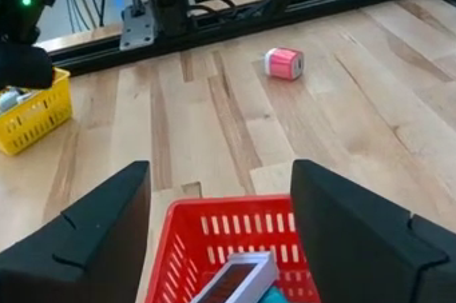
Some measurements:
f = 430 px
In the gripper's frame, the red tray near <221, 219> sits relative to its pointing line, up or down, at 111 mm down.
In the gripper's frame, the white-and-dark flat block near <223, 291> sits relative to its pointing line, up or down, at 134 mm down.
Along the tool axis, the white-and-dark flat block near <223, 291> sits beyond the tool tip by 100 mm.
